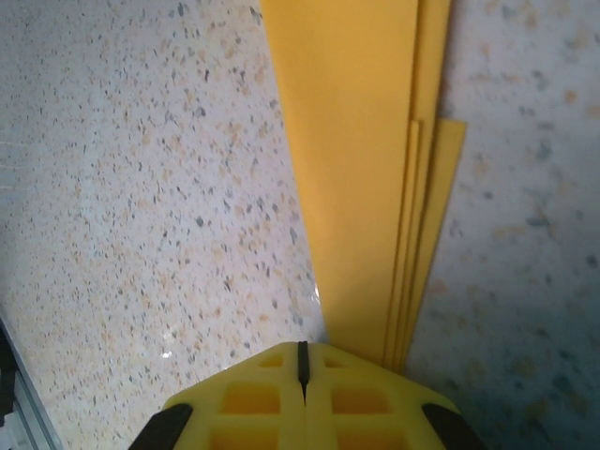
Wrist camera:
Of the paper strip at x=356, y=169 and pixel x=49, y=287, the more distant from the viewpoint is pixel x=49, y=287.
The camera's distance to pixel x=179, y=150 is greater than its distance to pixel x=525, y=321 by 6.6 centimeters.
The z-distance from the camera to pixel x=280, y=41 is 8.8 centimeters.
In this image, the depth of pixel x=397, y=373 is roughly 8.1 centimeters.
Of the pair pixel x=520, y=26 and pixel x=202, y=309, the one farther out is pixel x=202, y=309.
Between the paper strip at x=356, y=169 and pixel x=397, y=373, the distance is 4.6 centimeters.
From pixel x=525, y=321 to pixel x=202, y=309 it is 9.7 centimeters.
